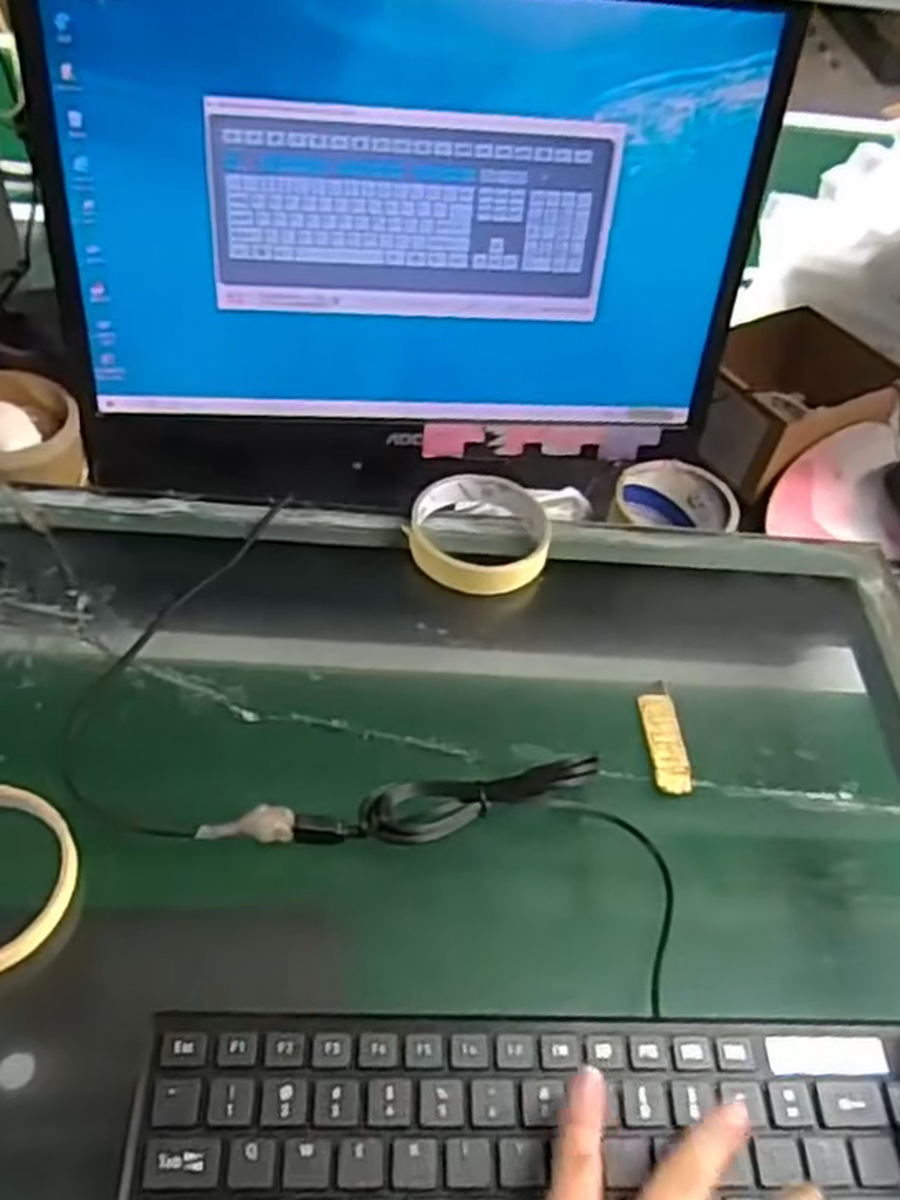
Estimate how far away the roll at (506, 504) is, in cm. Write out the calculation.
Opposite edges: (404, 532), (551, 532)
Actual span ≈ 8.8 cm
Span in pixels = 551 - 404 = 147 px
Focal length ≈ 960 px
Distance from the camera = focal length × actual span / span in pixels = 960 × 8.8 / 147 = 57.5 cm
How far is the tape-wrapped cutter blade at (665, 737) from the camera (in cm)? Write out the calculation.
Opposite edges: (653, 692), (677, 797)
Actual span ≈ 5.6 cm
Span in pixels = √((677 - 653)² + (797 - 692)²) = 108 px
Distance from the camera = focal length × actual span / span in pixels = 960 × 5.6 / 108 = 49.8 cm
